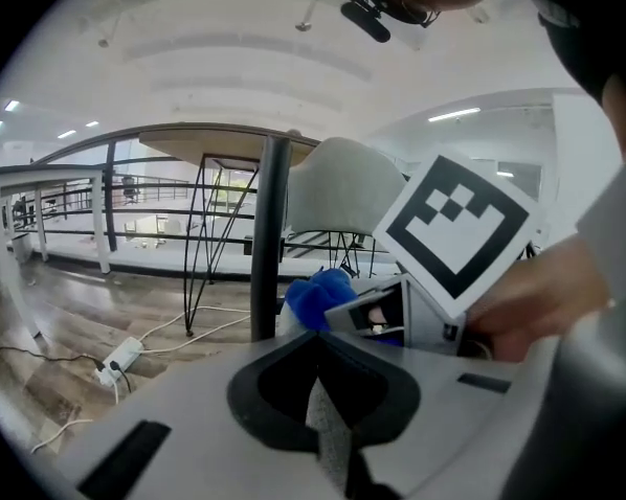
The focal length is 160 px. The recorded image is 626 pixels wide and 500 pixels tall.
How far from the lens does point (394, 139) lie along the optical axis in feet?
8.517

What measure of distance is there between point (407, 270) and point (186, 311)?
0.756 meters

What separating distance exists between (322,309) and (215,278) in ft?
3.344

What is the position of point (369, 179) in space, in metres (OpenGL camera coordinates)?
(0.157, 0.200, -0.411)

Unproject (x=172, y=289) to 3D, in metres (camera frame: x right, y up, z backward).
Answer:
(-0.846, -0.230, -0.746)

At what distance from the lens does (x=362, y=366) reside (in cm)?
6.2

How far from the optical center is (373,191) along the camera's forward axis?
422mm

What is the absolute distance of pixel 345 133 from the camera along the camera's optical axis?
11.137 ft

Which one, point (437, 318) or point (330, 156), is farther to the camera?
point (330, 156)

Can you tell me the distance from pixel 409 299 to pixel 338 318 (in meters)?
0.084

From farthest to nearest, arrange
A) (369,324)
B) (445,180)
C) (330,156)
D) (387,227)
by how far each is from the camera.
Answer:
(330,156) > (369,324) > (387,227) > (445,180)

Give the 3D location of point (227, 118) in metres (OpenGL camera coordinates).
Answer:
(-2.634, 4.107, -3.746)

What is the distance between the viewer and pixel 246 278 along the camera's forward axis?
1005mm

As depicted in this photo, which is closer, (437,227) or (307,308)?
(437,227)

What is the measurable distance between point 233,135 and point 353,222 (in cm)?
39.0

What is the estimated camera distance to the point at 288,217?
0.843 feet

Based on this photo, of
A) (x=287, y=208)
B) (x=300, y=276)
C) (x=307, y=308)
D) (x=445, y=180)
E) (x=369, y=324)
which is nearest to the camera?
(x=445, y=180)

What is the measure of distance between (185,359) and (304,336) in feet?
2.203

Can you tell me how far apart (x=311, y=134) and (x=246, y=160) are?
211.19 inches

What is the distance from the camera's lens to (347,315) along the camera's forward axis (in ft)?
0.433

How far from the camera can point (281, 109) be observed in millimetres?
3541

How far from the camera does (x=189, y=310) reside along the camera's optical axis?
0.546 meters

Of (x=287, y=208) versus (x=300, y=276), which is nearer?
(x=287, y=208)
